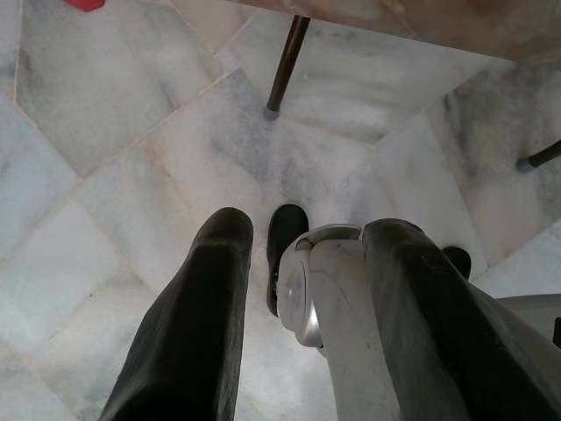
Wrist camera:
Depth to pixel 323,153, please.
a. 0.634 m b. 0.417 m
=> a
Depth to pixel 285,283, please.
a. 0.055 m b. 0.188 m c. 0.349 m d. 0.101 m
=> c
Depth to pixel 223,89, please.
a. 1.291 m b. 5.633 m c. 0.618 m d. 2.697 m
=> c
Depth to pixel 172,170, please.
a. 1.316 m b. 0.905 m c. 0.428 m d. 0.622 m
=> d
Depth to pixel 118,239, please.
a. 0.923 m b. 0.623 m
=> b
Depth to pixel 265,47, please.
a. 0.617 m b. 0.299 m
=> a
